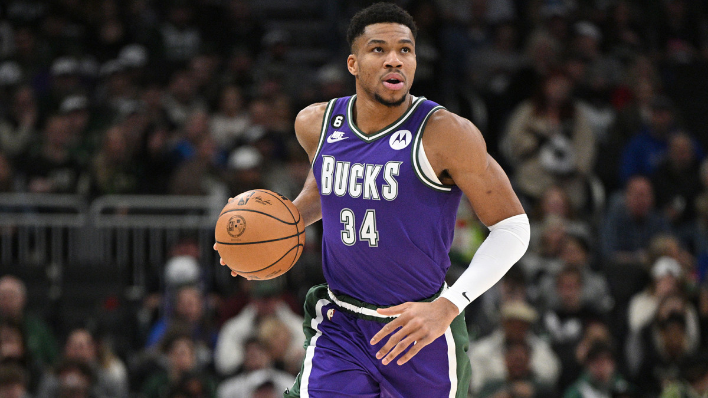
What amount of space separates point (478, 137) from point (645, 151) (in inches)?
537

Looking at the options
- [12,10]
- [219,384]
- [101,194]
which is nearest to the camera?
[219,384]

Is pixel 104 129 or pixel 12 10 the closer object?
pixel 104 129

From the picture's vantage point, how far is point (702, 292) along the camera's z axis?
709 inches

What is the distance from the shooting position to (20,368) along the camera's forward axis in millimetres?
16062

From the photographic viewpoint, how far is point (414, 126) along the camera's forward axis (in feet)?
29.1

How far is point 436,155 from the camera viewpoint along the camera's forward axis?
8633mm

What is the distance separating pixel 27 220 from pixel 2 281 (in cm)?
185

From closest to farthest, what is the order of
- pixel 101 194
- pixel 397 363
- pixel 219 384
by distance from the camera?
pixel 397 363, pixel 219 384, pixel 101 194

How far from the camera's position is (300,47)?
28.2 m

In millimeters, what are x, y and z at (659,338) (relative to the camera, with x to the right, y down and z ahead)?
(2839, 1292, 17266)

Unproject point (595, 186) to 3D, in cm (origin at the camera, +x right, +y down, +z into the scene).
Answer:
(275, -15, 2123)

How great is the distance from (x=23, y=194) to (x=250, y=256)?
1077 cm

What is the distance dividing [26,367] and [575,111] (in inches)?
318

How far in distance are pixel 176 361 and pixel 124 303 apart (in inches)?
89.2

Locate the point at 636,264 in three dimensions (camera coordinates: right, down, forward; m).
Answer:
(2.85, 0.66, 18.78)

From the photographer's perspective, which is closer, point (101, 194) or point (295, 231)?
point (295, 231)

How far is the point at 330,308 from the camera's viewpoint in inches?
362

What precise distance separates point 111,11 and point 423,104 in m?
17.0

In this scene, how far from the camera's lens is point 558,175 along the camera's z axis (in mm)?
21094

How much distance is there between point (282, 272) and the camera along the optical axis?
9.34m

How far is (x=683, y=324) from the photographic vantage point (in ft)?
56.5

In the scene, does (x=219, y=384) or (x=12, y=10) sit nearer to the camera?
(x=219, y=384)
